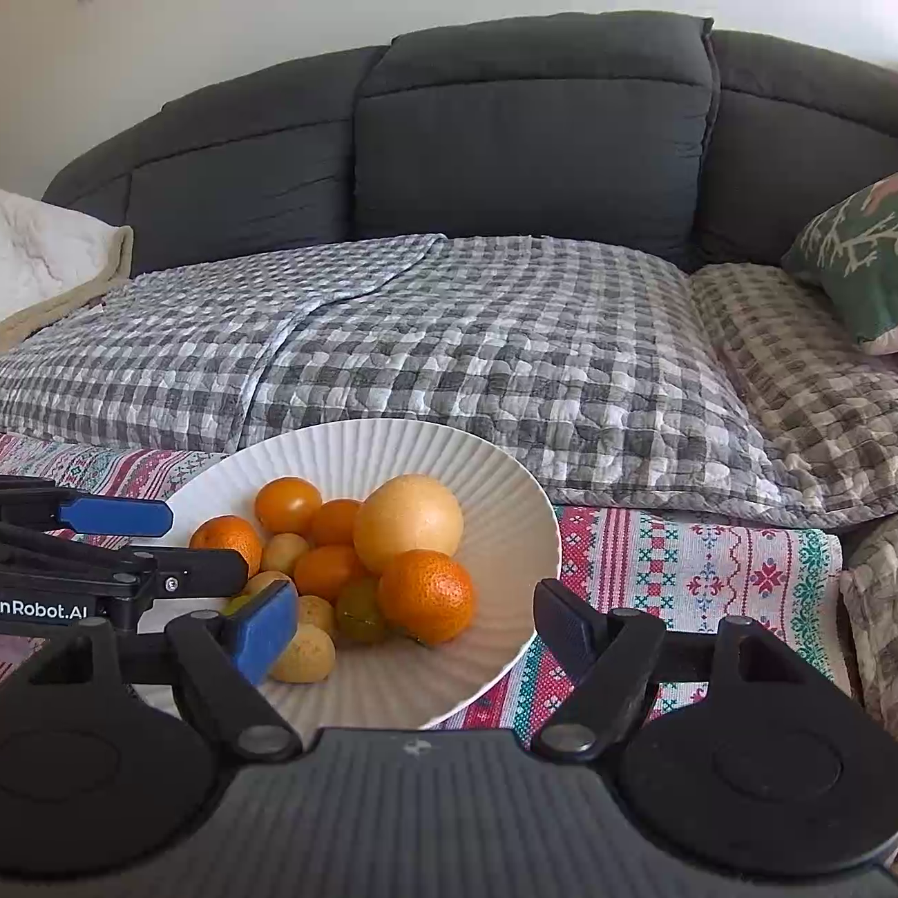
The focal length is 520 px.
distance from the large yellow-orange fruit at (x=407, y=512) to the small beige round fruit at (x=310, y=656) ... 72 millimetres
